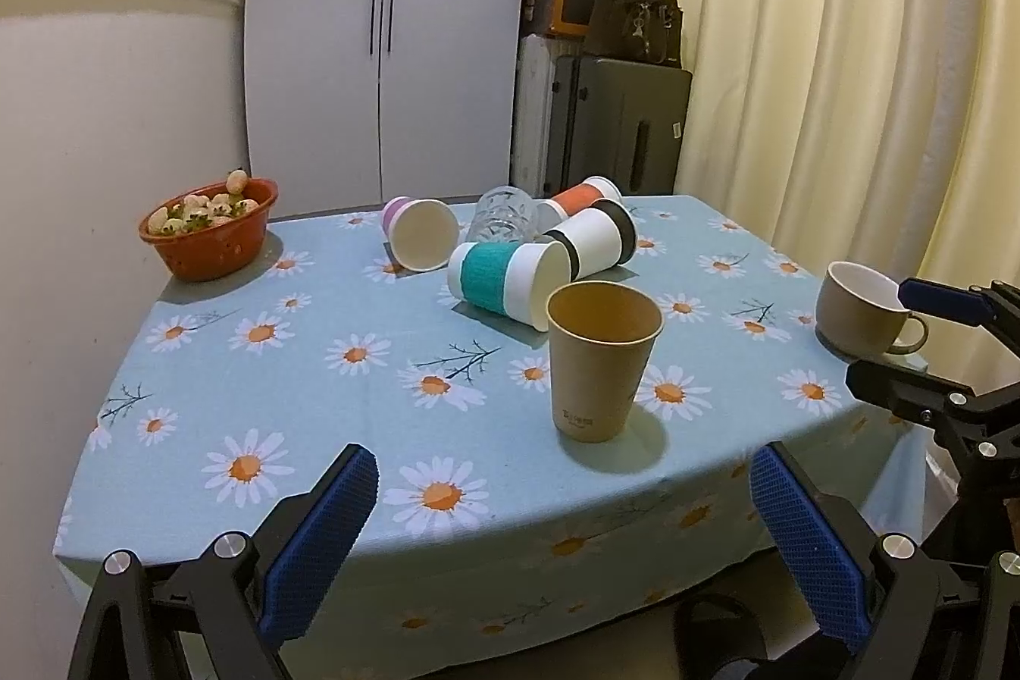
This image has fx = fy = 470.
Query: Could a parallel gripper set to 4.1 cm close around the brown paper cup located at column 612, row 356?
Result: no
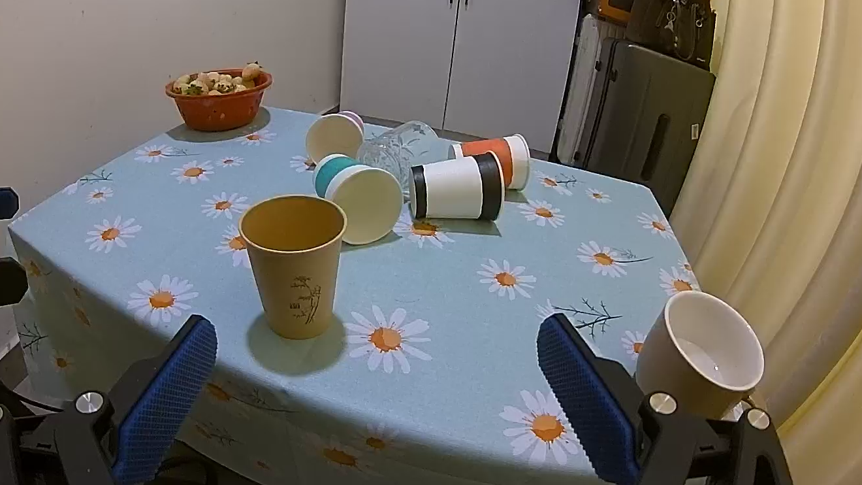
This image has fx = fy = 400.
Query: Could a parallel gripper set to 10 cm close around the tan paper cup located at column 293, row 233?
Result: yes
